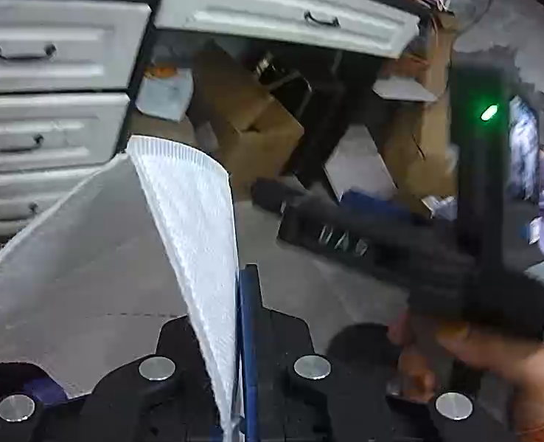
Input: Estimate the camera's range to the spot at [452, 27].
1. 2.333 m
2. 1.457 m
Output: 2.
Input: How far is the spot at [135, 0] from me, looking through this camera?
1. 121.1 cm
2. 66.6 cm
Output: 2.
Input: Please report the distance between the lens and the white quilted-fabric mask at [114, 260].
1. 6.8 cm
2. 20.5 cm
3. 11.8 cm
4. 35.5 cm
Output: 3.
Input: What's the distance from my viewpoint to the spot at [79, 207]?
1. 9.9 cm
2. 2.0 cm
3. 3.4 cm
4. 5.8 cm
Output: 1.
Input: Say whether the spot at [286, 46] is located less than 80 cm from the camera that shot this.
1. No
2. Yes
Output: 1.
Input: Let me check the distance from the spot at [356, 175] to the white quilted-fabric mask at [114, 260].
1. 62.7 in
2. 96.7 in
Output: 1.
